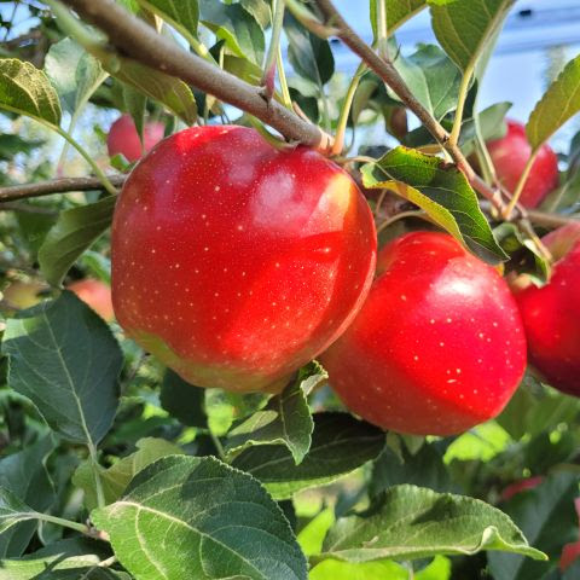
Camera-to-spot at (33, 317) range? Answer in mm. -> 463 millimeters
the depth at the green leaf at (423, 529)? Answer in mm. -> 426 millimeters
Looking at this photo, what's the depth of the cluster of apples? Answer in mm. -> 449 millimeters
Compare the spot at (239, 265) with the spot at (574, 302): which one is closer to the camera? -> The spot at (239, 265)
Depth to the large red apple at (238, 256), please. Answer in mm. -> 384 millimeters
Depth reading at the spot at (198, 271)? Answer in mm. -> 384 millimeters
